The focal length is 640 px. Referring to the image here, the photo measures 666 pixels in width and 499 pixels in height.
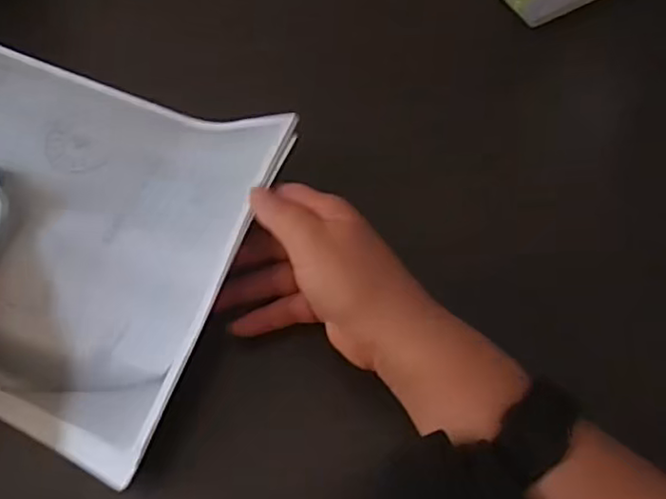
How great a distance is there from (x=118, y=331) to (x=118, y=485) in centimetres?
8.8

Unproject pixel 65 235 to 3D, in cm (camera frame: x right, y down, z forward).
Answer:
(-17.1, -0.9, 39.9)

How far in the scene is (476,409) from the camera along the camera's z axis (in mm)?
302

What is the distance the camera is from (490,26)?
51.5 cm

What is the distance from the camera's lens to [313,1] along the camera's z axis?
554 millimetres

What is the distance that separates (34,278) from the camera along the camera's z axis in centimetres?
38.7

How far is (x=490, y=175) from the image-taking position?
20.71 inches

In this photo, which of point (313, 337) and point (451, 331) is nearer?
point (451, 331)

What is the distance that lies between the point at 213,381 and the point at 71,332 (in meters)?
0.089

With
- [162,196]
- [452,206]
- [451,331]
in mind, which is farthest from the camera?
[452,206]

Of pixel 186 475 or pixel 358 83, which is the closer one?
pixel 186 475

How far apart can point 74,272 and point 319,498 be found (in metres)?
0.196

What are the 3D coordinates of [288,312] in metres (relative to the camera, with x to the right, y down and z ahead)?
(-0.026, 0.036, 0.373)

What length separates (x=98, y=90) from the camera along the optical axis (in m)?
0.436

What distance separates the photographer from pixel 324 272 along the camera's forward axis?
0.322 meters

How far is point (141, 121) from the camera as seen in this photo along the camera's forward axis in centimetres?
42.9

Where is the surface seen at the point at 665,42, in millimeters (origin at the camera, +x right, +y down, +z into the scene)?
(249, -157, 490)

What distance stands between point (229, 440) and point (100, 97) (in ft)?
0.811

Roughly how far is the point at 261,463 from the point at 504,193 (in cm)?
28.8

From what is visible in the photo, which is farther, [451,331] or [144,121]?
[144,121]

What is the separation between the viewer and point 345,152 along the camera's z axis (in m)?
0.574

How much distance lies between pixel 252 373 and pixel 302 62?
0.307 m

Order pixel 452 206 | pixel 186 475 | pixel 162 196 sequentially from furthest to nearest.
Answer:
pixel 452 206
pixel 162 196
pixel 186 475
